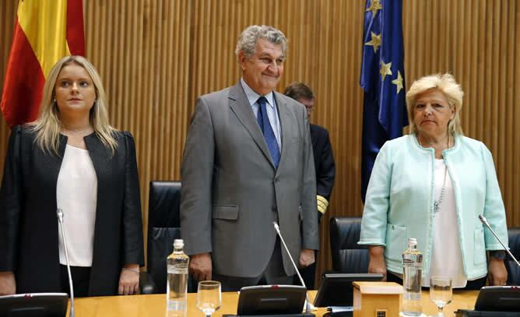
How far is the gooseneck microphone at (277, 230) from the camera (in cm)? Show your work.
Edge pixels: (277, 223), (310, 311)
Physical span parallel to the image plane ~ 31.7 cm
Apparent span = sqrt((310 - 277)**2 + (311 - 223)**2) = 94 px
Focal length ~ 630 px
Depth = focal length * physical span / apparent span = 630 * 31.7 / 94 = 212.5 cm
